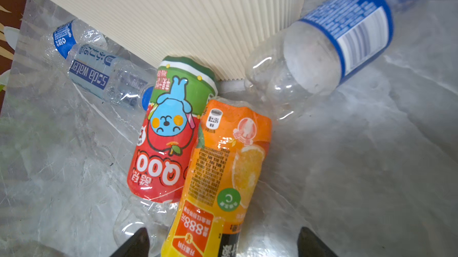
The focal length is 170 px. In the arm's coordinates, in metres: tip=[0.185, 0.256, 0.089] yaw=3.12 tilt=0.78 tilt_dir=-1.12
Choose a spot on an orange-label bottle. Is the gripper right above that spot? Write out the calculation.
Orange-label bottle: pixel (223, 157)
Where the gripper would land: (235, 225)
Error right in the image: about -0.005 m
Error up in the image: about 0.043 m
Image right, in the arm's axes = (cos(yaw), sin(yaw)) = (cos(3.12), sin(3.12)) = (-1.000, 0.022)
Image up, in the arm's axes = (-sin(yaw), cos(yaw)) = (-0.022, -1.000)
Move = error right * image right + error up * image up = -0.005 * (-1.000, 0.022) + 0.043 * (-0.022, -1.000) = (0.004, -0.043) m
Target = tip + move = (0.185, 0.256) + (0.004, -0.043) = (0.189, 0.213) m
Length of the move = sqrt(0.004^2 + (-0.043)^2) = 0.043 m
Lined up (within 0.02 m)? 0.043 >= 0.02, so no
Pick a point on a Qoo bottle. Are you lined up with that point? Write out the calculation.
Qoo bottle: pixel (162, 145)
Where the gripper would land: (235, 225)
Error right in the image: about -0.062 m
Error up in the image: about 0.056 m
Image right, in the arm's axes = (cos(yaw), sin(yaw)) = (cos(3.12), sin(3.12)) = (-1.000, 0.022)
Image up, in the arm's axes = (-sin(yaw), cos(yaw)) = (-0.022, -1.000)
Move = error right * image right + error up * image up = -0.062 * (-1.000, 0.022) + 0.056 * (-0.022, -1.000) = (0.061, -0.057) m
Target = tip + move = (0.185, 0.256) + (0.061, -0.057) = (0.246, 0.199) m
Length of the move = sqrt(0.061^2 + (-0.057)^2) = 0.083 m
Lined up (within 0.02 m)? 0.083 >= 0.02, so no
